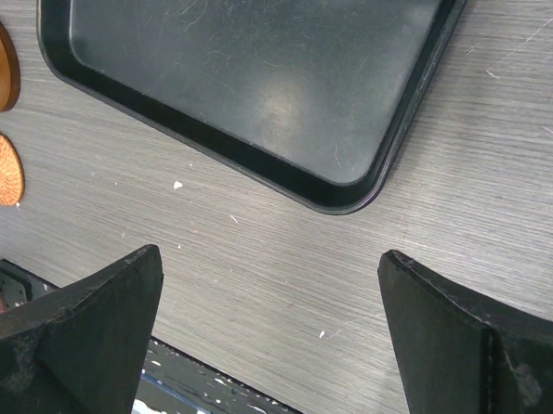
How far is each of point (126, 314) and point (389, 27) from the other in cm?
22.7

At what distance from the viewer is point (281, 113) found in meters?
0.301

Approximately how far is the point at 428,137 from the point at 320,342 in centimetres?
19.6

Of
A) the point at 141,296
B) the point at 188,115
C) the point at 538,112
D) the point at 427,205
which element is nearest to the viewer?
the point at 141,296

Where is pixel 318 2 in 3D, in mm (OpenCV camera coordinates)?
(28, -136, 265)

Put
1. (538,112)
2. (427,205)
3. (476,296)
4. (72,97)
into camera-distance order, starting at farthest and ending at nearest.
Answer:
(72,97) > (427,205) > (538,112) > (476,296)

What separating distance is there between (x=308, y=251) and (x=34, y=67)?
0.347 m

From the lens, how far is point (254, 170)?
304 millimetres

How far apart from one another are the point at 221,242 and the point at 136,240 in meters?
0.113

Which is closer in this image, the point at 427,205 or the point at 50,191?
the point at 427,205

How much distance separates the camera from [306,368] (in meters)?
0.364

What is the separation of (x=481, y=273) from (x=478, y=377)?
8.47 inches

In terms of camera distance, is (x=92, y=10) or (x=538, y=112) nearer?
(x=538, y=112)

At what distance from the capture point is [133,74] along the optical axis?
35.8cm

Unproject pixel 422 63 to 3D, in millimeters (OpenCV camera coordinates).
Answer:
(85, -84, 233)

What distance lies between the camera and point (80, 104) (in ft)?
1.322

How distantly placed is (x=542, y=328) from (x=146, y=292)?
0.356 feet

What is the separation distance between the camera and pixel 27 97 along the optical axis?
0.440 metres

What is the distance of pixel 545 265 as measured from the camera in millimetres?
248

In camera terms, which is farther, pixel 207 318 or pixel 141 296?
pixel 207 318

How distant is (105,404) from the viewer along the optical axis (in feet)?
0.332

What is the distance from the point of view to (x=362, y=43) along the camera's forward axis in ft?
0.853

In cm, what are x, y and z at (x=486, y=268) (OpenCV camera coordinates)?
(13.9, 4.1, 26.5)
